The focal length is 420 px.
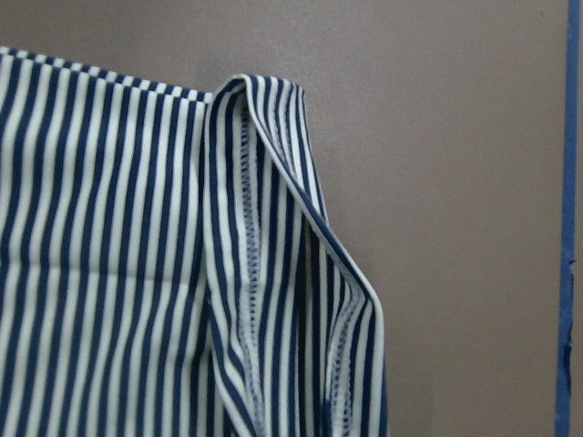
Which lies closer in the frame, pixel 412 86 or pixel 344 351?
pixel 344 351

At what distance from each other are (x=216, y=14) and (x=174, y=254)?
10.8 centimetres

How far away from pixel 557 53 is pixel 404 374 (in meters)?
0.214

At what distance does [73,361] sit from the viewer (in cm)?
14.3

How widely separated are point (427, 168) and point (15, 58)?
180 mm

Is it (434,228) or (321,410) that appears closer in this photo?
(321,410)

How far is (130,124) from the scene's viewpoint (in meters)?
0.160

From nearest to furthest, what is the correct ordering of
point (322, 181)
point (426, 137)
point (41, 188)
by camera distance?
point (41, 188) < point (322, 181) < point (426, 137)

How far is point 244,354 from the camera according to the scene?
0.511 ft

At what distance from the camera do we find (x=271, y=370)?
0.525 ft

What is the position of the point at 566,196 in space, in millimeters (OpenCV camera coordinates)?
(156, -12, 240)

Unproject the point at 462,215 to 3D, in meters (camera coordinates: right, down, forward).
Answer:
(0.086, -0.001, 0.214)

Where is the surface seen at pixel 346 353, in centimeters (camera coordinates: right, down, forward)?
(1.9, 4.9, 15.2)

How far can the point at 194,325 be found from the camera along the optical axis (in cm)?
15.4

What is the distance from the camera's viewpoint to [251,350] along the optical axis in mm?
157

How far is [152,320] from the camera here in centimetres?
15.0

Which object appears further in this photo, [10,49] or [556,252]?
[556,252]

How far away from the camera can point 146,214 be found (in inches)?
6.01

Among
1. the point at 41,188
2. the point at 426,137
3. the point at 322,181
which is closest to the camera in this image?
the point at 41,188

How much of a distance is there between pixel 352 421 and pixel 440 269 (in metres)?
0.089

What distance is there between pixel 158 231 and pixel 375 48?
14.0 centimetres

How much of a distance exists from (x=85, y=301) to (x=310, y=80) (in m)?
0.132

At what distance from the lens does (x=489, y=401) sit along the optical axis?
202 millimetres
